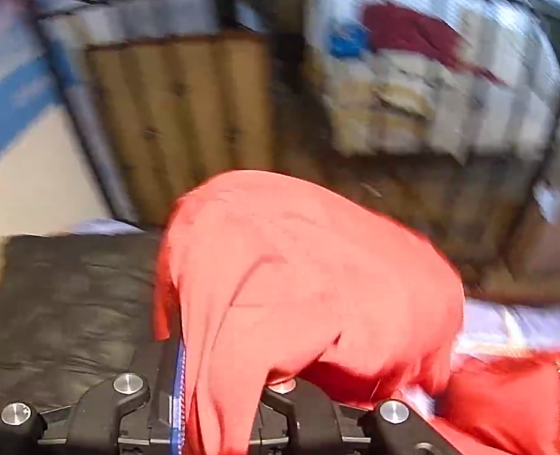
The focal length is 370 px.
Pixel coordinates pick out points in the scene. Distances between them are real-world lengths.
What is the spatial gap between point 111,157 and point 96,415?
41.77 inches

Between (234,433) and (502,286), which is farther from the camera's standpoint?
(502,286)

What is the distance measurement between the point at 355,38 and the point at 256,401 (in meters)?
1.622

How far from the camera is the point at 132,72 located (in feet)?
2.552

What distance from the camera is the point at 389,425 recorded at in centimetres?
7.2

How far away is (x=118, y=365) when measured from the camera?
405mm

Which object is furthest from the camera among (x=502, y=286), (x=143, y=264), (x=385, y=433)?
(x=502, y=286)

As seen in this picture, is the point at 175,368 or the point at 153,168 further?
the point at 153,168

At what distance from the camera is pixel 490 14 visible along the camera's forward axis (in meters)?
1.353

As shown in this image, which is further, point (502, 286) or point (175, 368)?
point (502, 286)

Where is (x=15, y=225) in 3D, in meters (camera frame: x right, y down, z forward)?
(-0.675, 0.000, 0.775)

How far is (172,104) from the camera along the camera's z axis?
0.834 meters

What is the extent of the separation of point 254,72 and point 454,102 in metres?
0.907

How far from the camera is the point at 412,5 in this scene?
4.634 ft

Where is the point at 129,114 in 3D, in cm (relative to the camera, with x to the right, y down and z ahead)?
(-38.4, -29.7, 87.0)

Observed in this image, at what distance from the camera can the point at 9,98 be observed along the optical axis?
68.6cm

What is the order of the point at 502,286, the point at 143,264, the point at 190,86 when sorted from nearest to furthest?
the point at 143,264 → the point at 190,86 → the point at 502,286

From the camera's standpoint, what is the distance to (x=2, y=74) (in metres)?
0.644

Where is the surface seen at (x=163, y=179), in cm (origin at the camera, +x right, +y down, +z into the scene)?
(-33.2, -13.9, 102.3)

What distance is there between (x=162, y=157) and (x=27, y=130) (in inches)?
15.08

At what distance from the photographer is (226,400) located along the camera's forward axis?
0.084 meters

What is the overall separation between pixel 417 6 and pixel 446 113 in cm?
61.6

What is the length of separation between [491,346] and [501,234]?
0.977 meters
